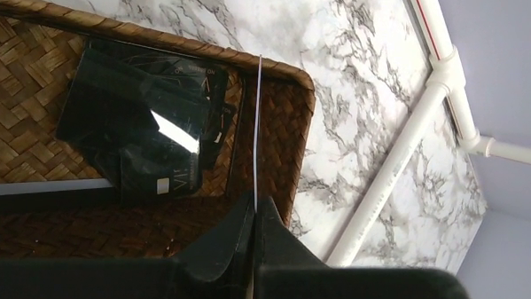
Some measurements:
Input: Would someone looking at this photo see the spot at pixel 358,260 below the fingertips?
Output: Yes.
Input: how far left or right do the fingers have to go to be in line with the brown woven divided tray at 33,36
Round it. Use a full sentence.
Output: In the left-right direction, the brown woven divided tray at 33,36 is displaced from the claw by 12 centimeters to the left.
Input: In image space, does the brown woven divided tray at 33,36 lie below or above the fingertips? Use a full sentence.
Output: The brown woven divided tray at 33,36 appears above the fingertips in the photo.
